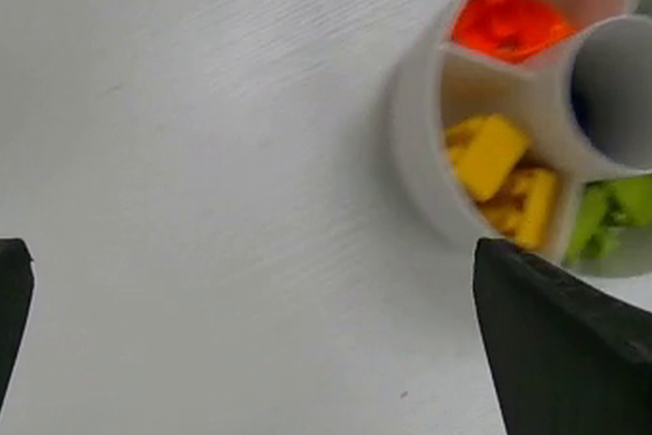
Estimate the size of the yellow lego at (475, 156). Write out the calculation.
True size ≈ 3.2 cm
Endpoints: (456, 177), (509, 123)
Apparent size = √((509 - 456)² + (177 - 123)²) = 76 px
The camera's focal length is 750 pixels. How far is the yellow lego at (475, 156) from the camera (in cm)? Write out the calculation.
Depth = focal length × true size / apparent size = 750 × 3.2 / 76 = 31.6 cm
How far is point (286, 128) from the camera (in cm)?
39.1
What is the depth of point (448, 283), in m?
0.39
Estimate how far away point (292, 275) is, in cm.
38.6
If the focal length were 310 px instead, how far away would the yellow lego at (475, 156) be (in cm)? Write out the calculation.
Depth = focal length × true size / apparent size = 310 × 3.2 / 76 = 13.1 cm
